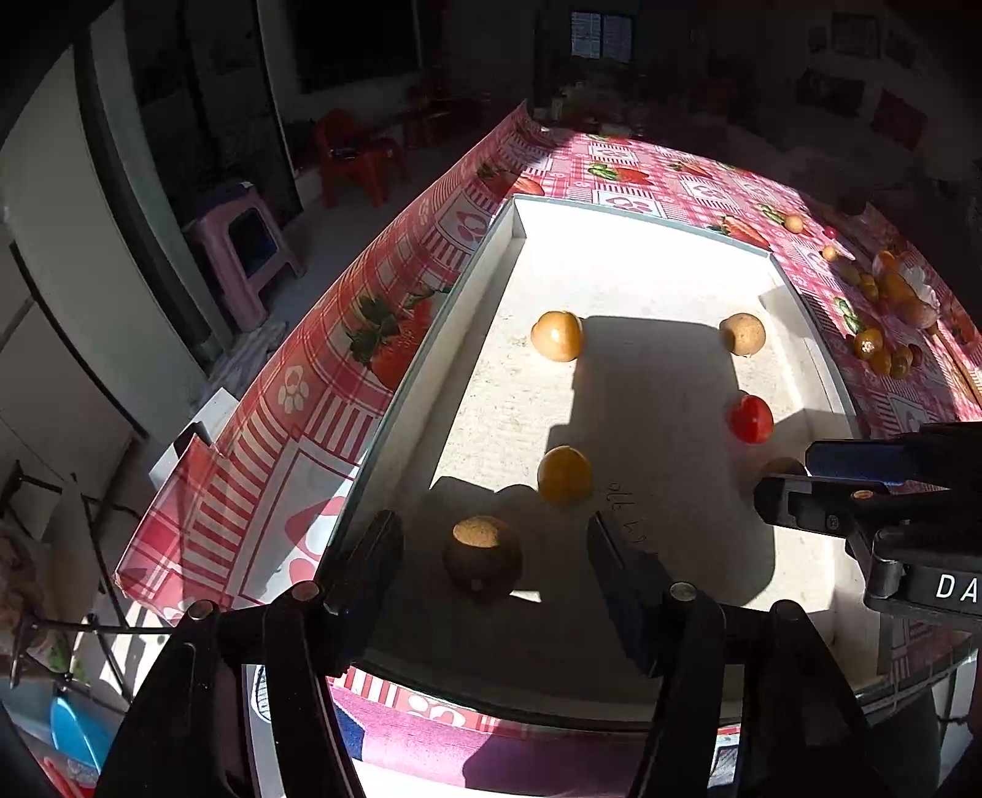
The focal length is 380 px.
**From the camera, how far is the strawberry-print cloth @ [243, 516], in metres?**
0.107 metres

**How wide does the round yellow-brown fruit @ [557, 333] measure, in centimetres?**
2.5 centimetres

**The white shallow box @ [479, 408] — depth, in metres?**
0.169 metres

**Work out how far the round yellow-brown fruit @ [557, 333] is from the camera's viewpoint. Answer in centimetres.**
16.8 centimetres

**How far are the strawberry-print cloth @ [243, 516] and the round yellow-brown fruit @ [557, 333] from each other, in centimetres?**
14.9 centimetres

